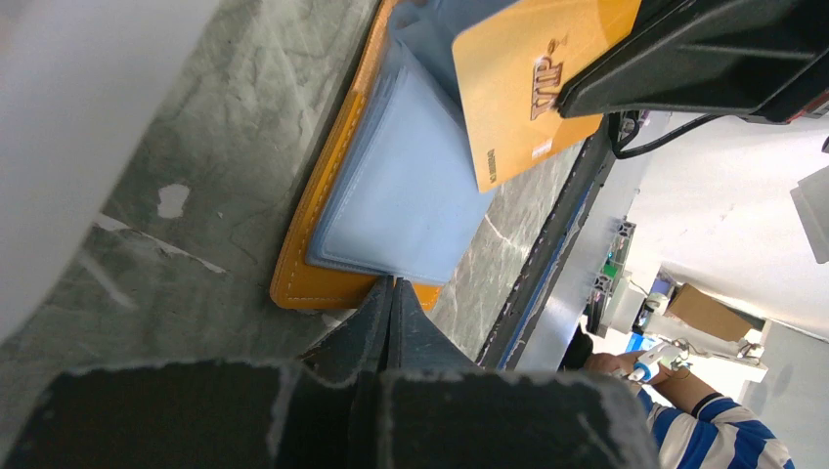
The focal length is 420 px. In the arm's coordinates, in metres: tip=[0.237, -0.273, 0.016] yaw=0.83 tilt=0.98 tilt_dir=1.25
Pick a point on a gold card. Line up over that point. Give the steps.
Gold card: at (534, 44)
Going straight down, the gripper lands at: (377, 277)
Gap right in the image ≈ 0.023 m
Gap up in the image ≈ 0.079 m
Image right, in the arm's axes = (cos(yaw), sin(yaw)) = (cos(0.83), sin(0.83)) = (0.675, 0.738)
Image up, in the arm's axes = (-sin(yaw), cos(yaw)) = (-0.738, 0.675)
Move = gap right · image right + gap up · image up = 0.023 · (0.675, 0.738) + 0.079 · (-0.738, 0.675) = (-0.043, 0.070) m
Target = tip + move = (0.237, -0.273) + (-0.043, 0.070) = (0.194, -0.203) m
Distance to move = √((-0.043)² + 0.070²) = 0.082 m
Lined up already (within 0.02 m)? 0.082 ≥ 0.02, so no
